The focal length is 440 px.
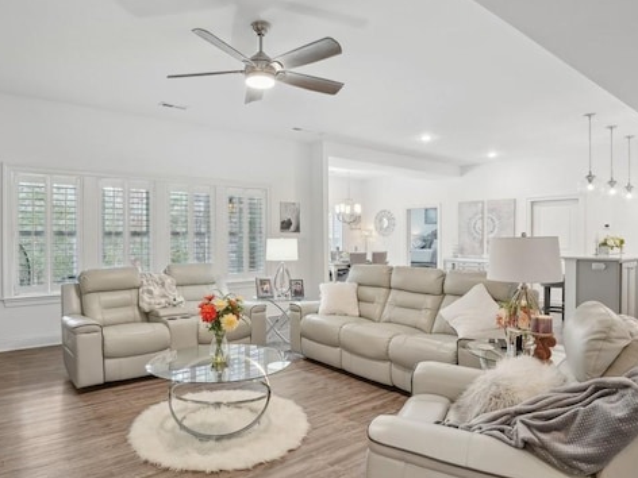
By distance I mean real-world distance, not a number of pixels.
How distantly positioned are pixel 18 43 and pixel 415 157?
6924 millimetres

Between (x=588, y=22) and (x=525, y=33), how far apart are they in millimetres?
325

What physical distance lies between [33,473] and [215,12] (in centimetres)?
315

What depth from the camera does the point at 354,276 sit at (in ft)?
16.2

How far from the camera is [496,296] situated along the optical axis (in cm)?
387

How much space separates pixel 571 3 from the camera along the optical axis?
96.6 inches

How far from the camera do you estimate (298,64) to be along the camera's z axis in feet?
10.1

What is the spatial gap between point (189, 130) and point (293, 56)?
145 inches

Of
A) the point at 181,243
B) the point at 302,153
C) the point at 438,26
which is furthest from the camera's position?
the point at 302,153

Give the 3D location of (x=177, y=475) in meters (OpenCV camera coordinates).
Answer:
(-0.78, 1.31, 2.39)

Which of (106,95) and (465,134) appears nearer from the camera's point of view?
(106,95)

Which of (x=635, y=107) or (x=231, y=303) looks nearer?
(x=231, y=303)

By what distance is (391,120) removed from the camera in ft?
20.1

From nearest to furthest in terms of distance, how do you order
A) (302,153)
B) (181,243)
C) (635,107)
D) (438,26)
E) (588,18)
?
1. (588,18)
2. (438,26)
3. (635,107)
4. (181,243)
5. (302,153)

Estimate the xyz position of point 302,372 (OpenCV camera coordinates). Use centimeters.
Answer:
(-18, 130, 430)

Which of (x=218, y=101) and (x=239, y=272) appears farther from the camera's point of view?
(x=239, y=272)

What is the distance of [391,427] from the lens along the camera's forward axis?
171 centimetres

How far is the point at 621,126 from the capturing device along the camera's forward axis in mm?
6577

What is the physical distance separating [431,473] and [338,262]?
784cm

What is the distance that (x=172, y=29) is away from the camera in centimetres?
332

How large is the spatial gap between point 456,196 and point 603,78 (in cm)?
650

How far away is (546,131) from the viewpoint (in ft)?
22.2

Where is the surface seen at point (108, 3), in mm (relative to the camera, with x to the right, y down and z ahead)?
(-1454, -1628, 2930)
